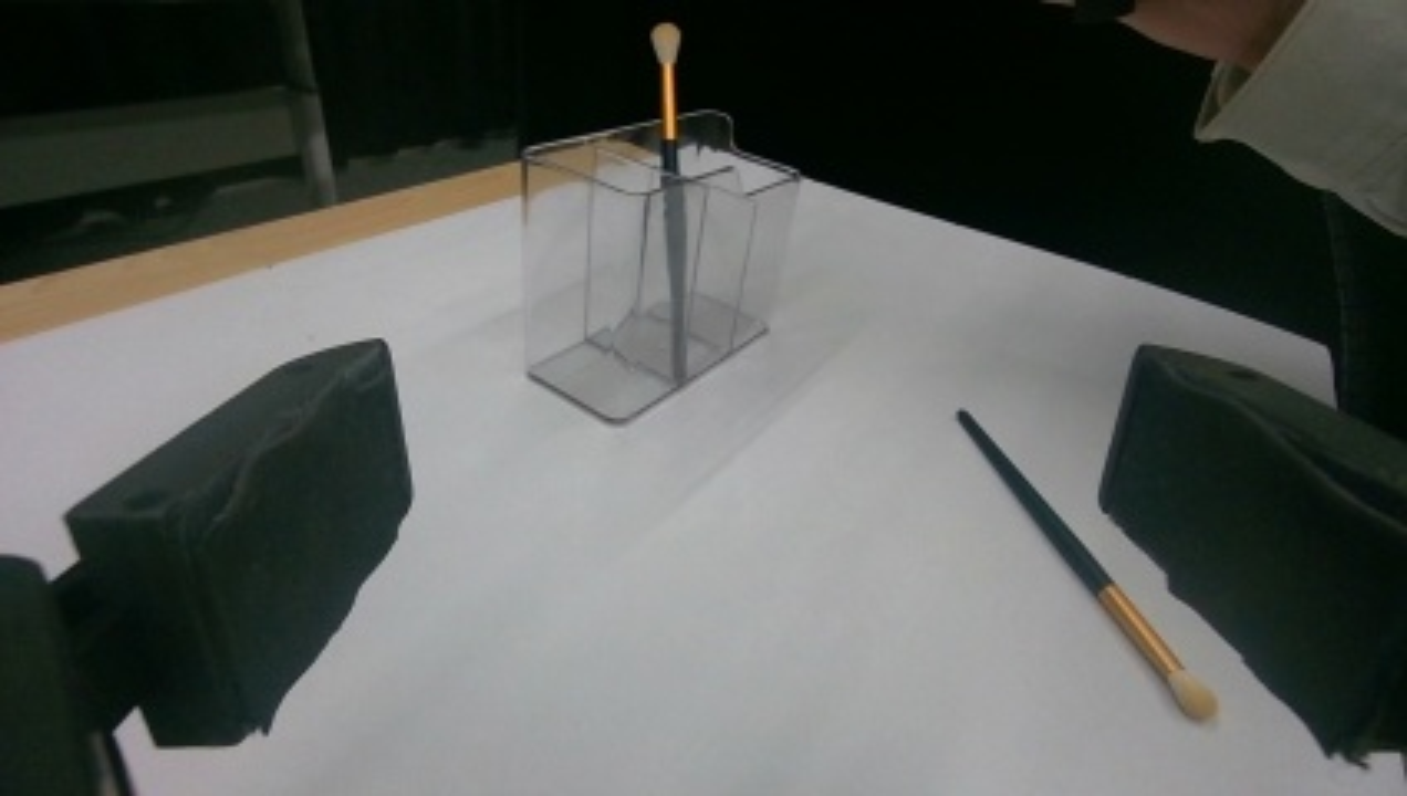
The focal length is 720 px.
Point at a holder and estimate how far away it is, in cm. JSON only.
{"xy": [652, 243], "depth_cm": 26.7}
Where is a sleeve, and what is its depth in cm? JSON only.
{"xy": [1312, 107], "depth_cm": 25.8}
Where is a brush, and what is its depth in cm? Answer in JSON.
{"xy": [1192, 698], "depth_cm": 22.1}
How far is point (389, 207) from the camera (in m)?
0.518
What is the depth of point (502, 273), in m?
0.410
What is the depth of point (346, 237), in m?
0.467
